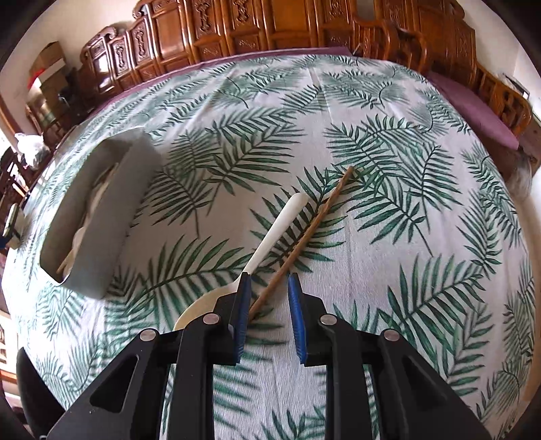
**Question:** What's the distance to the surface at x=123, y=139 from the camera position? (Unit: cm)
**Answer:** 22.3 cm

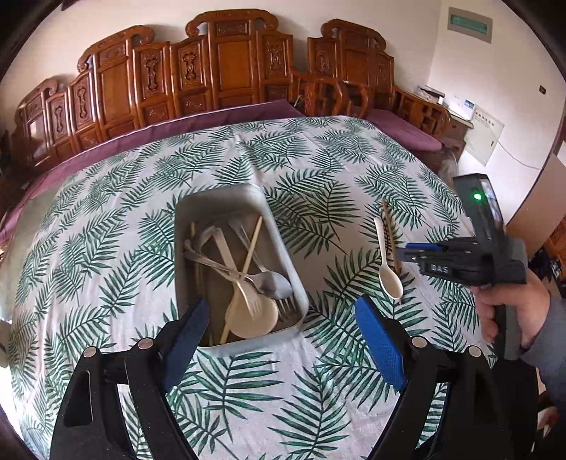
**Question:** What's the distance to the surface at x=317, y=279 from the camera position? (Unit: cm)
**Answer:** 27.0 cm

